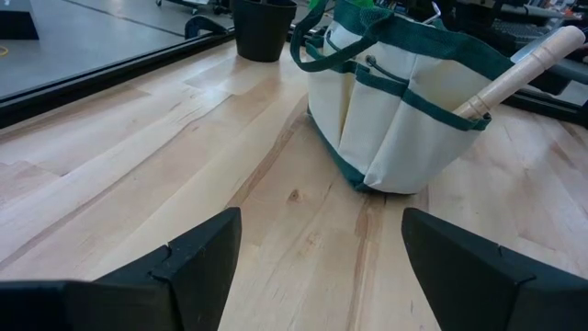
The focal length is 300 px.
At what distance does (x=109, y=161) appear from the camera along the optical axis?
0.25 m

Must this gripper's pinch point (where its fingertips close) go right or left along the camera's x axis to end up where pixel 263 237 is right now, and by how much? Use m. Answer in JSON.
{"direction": "left", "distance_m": 0.035}

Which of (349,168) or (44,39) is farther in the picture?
(44,39)

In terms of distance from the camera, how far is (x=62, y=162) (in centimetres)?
24.3

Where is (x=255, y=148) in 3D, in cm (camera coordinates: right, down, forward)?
(-4.2, -2.0, 30.7)

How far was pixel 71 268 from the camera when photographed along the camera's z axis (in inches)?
6.95

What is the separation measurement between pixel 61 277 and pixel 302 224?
0.16m

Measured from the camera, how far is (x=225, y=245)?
0.286ft

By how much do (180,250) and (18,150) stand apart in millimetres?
271

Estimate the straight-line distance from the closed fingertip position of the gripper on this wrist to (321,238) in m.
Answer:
0.12

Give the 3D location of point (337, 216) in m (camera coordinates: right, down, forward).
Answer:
(0.034, 0.040, 0.249)

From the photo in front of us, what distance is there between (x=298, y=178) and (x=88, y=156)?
18.4cm

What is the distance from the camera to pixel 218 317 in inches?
3.30

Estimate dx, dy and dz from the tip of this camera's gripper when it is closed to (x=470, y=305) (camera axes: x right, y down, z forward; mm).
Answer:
(32, 14, -38)

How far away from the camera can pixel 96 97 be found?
0.33m

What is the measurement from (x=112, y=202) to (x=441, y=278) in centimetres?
22.5

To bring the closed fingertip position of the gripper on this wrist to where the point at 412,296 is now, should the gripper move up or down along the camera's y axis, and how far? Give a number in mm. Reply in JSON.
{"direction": "down", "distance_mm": 68}

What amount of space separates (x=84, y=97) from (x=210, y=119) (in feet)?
0.46

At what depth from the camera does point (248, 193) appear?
253 millimetres

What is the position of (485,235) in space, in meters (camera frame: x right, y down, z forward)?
(0.168, 0.060, 0.262)

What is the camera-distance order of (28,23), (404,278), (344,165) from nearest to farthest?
(404,278)
(344,165)
(28,23)

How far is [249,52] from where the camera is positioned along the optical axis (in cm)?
52.7

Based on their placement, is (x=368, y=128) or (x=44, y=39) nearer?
(x=368, y=128)

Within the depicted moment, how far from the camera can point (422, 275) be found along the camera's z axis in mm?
93

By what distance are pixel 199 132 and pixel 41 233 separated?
159 mm

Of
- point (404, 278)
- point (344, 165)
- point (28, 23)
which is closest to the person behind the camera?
point (404, 278)
